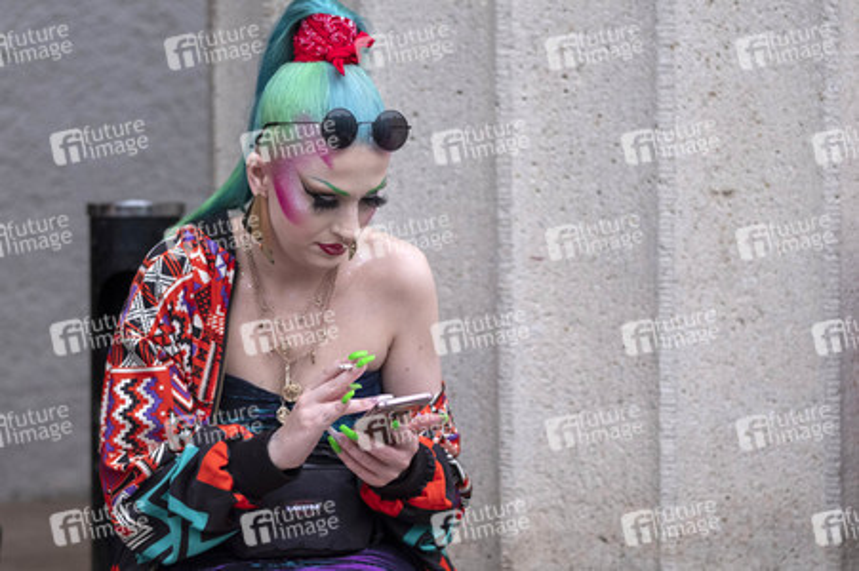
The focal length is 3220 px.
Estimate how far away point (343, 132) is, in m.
4.034
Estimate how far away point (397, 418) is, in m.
3.942
